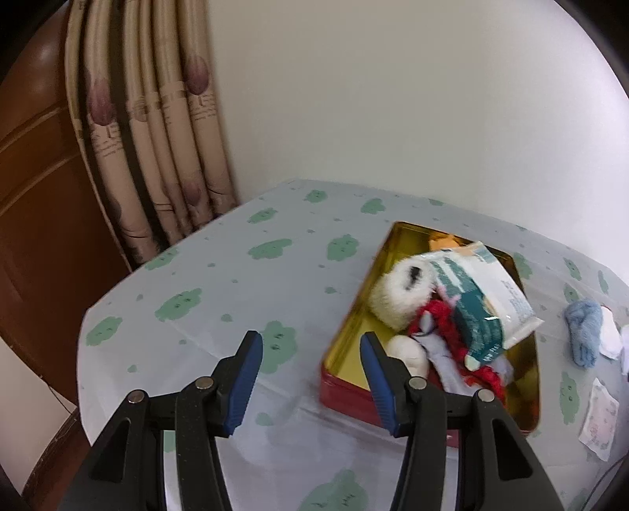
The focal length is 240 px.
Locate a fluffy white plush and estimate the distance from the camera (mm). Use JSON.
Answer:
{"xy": [397, 295], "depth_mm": 206}

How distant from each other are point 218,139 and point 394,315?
2.368 feet

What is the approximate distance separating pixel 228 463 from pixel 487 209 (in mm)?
583

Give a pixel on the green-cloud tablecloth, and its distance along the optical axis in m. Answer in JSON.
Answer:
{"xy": [220, 283], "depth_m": 0.294}

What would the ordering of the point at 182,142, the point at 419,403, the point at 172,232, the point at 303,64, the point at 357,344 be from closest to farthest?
1. the point at 419,403
2. the point at 357,344
3. the point at 303,64
4. the point at 182,142
5. the point at 172,232

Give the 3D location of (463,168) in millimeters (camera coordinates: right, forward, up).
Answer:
(311, 389, 208)

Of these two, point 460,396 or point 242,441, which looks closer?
point 460,396

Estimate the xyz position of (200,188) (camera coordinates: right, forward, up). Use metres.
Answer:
(-0.341, 0.662, 0.255)

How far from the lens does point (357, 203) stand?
46.7 cm

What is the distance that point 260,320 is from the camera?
244 mm

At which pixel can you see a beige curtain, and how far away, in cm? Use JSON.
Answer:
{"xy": [157, 130], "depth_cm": 48.4}

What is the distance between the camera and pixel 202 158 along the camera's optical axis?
64.1cm

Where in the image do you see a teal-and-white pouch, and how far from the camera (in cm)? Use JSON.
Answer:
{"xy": [480, 307], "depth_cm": 16.6}

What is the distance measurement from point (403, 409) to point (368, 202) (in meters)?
0.45

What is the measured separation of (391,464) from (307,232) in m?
0.34

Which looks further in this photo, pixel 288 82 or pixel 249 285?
pixel 288 82

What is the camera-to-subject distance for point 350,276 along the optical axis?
0.30 meters

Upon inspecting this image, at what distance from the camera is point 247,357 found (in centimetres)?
9.1

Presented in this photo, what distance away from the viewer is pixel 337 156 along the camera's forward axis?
1.729ft

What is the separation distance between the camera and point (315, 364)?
7.87 inches

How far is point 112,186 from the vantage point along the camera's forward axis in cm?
43.5

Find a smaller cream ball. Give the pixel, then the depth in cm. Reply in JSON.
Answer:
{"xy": [409, 352], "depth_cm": 16.8}
